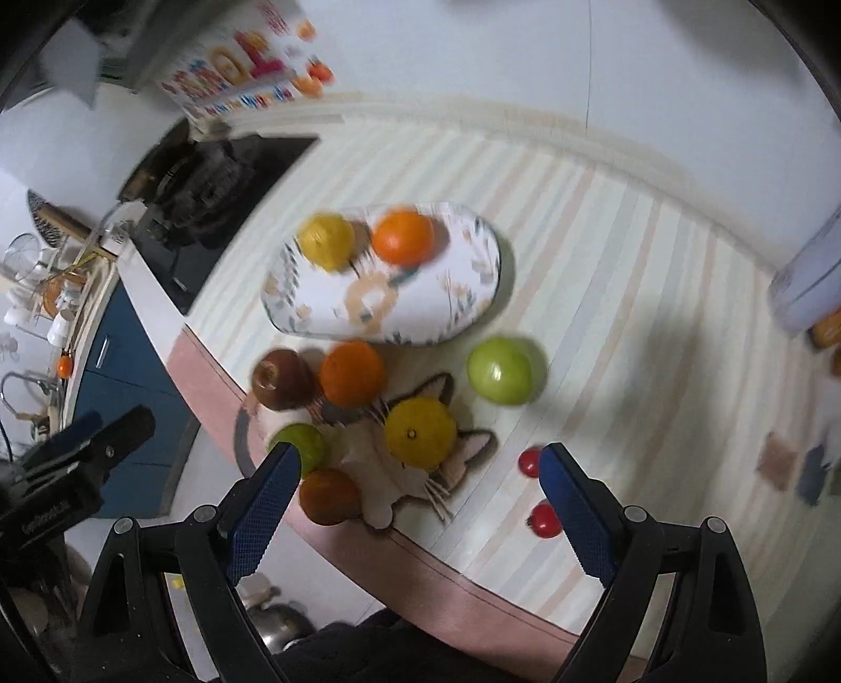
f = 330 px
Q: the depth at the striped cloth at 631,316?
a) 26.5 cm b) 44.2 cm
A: a) 26.5 cm
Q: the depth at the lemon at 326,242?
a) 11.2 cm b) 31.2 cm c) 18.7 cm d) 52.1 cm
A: b) 31.2 cm
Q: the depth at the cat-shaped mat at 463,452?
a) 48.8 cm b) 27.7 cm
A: b) 27.7 cm
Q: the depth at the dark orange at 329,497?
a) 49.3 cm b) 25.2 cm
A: b) 25.2 cm
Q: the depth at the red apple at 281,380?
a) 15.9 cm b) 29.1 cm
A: b) 29.1 cm
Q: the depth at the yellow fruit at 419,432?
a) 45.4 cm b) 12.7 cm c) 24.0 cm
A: c) 24.0 cm
